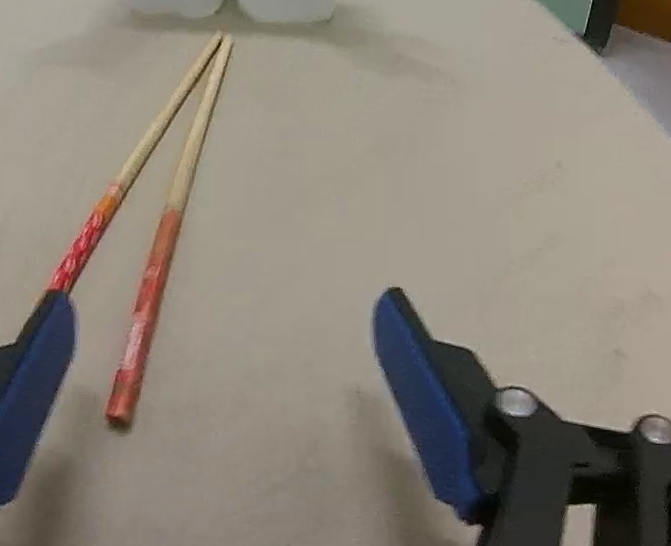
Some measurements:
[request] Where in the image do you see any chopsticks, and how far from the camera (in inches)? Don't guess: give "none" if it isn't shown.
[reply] (176, 199), 7.2 in
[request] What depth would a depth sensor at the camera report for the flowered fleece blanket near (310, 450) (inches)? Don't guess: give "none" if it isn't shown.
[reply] none
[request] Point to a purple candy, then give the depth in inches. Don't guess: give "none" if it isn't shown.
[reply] none
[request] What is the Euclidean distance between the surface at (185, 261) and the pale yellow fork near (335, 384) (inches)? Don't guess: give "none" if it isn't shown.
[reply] none
